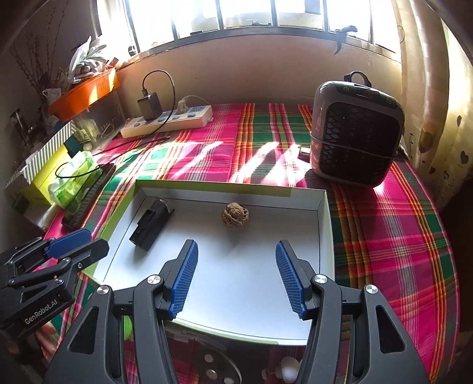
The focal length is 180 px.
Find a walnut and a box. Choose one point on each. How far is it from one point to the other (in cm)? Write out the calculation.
Walnut: at (235, 215), depth ≈ 17.7 cm
Box: at (237, 297), depth ≈ 14.8 cm
Gap in the image plane ≈ 7.4 cm
Depth gap = 17.7 − 14.8 = 2.9 cm
Straight-line distance = √(gap in the image plane² + depth gap²) = √(7.4² + 2.9²) = 7.9 cm
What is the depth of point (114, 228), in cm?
18.8
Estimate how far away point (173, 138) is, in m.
0.35
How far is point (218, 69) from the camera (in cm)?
40.5
